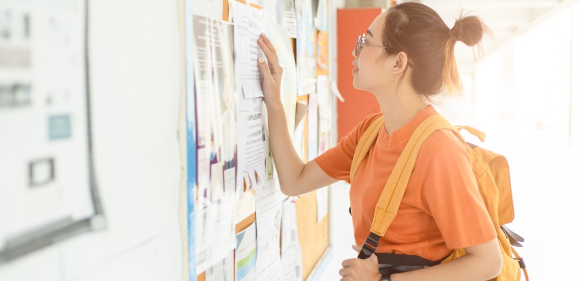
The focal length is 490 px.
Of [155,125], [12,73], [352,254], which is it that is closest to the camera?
[12,73]

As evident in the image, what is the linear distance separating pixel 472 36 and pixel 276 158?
720 mm

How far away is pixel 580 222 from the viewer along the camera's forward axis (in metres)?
4.33

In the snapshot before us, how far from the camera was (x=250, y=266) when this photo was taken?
152 cm

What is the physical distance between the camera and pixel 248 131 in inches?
57.1

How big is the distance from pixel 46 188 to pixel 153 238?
306 mm

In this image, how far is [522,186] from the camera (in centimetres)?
572

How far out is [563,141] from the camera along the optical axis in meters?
10.7

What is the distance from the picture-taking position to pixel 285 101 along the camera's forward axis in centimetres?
180

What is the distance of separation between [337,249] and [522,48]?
1434cm

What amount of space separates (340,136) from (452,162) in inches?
84.9

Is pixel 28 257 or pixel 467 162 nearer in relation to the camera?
pixel 28 257

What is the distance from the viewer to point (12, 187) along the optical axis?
61cm

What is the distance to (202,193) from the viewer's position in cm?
115

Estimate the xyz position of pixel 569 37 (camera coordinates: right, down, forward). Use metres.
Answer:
(6.03, -2.21, 10.60)

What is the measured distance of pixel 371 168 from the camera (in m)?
1.48

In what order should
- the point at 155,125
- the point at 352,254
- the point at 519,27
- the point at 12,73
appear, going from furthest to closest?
the point at 519,27 → the point at 352,254 → the point at 155,125 → the point at 12,73

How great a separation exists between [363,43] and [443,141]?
0.41 meters

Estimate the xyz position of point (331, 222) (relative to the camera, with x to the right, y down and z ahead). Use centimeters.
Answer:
(25, 49, 297)

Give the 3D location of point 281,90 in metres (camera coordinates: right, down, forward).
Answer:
(-0.03, -0.18, 1.74)

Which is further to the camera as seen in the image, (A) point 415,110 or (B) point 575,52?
(B) point 575,52

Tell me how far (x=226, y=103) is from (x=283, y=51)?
550 millimetres

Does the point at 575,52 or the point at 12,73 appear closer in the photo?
the point at 12,73
